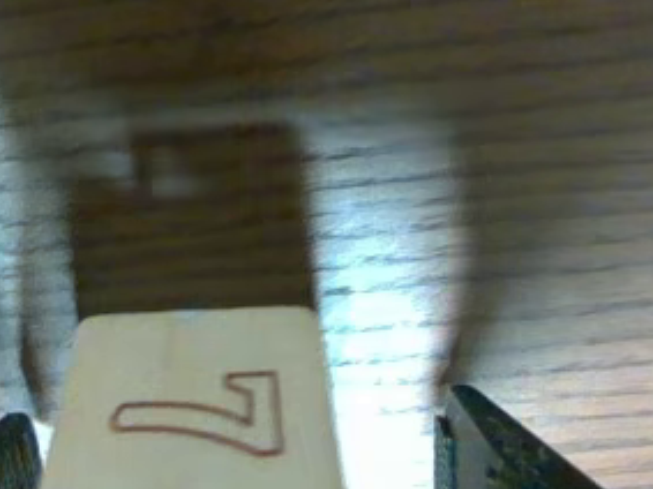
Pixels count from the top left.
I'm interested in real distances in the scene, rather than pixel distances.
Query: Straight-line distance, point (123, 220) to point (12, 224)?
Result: 1.3 centimeters
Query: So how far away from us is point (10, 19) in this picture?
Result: 6.8 centimeters
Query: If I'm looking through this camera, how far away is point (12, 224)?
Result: 8.2 centimeters
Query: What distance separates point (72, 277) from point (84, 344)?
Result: 0.8 centimeters
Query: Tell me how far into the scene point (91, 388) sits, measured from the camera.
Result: 8.1 centimeters
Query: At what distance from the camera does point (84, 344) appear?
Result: 8.6 centimeters
